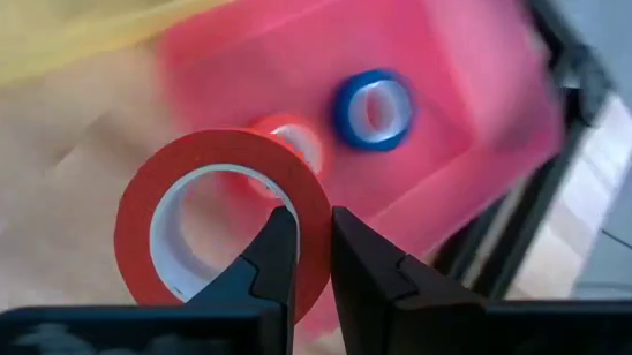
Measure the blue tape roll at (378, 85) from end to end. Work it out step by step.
Actual size ≈ 5.8 cm
Endpoints: (374, 69), (374, 150)
Size in pixels = 150 - 69 = 81 px
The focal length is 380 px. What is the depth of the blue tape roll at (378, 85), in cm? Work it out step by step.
Distance from the camera = focal length × actual size / size in pixels = 380 × 5.8 / 81 = 27.2 cm
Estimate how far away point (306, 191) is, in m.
0.10
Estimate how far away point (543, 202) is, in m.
0.37
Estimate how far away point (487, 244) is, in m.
0.34
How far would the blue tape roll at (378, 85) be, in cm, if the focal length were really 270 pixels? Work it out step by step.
Distance from the camera = focal length × actual size / size in pixels = 270 × 5.8 / 81 = 19.3 cm
